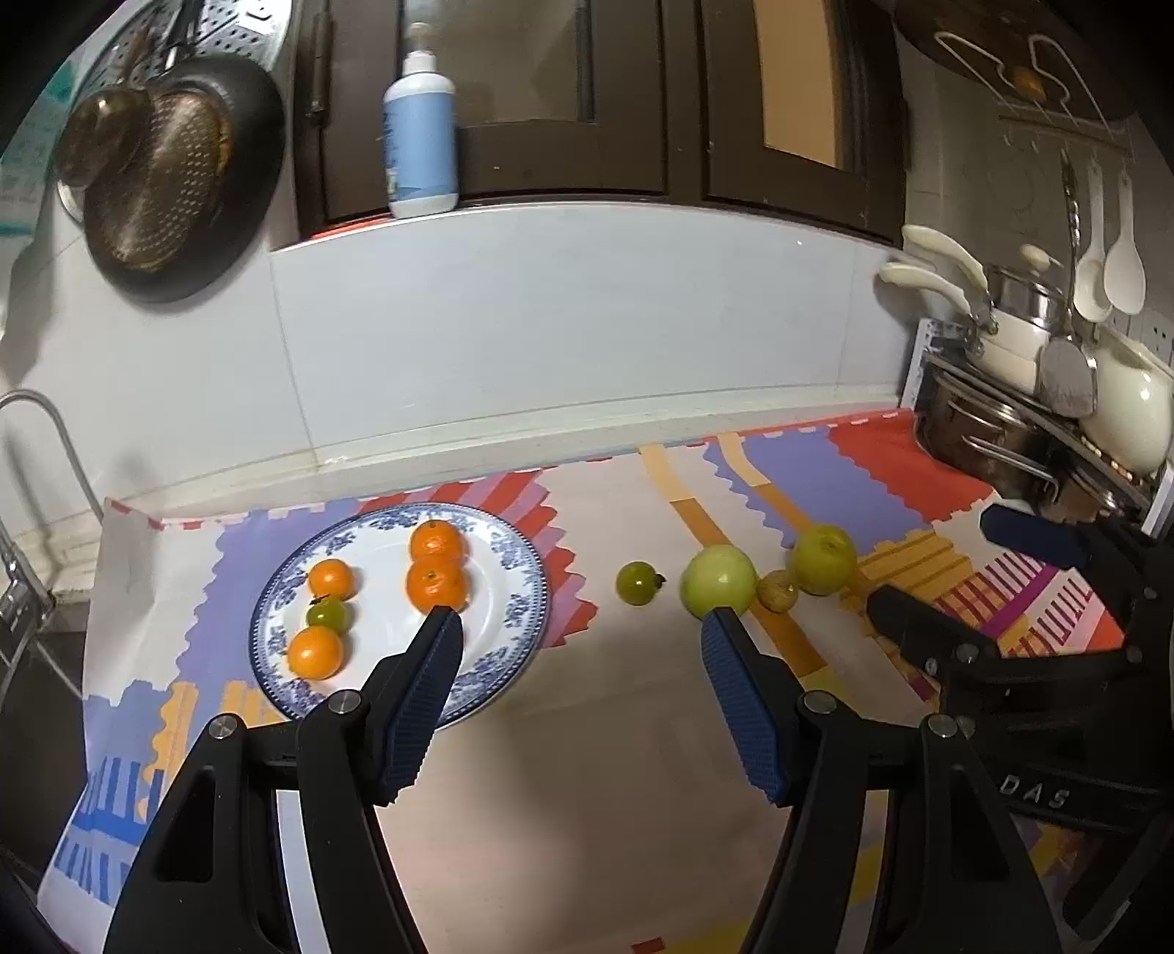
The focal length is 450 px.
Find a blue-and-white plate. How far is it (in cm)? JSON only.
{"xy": [514, 588], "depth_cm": 29.3}
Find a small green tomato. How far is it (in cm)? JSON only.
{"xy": [637, 582], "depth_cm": 28.1}
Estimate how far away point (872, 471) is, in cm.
42.8
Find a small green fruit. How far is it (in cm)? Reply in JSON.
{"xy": [327, 613], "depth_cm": 25.0}
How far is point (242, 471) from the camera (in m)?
0.348
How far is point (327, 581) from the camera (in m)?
0.274
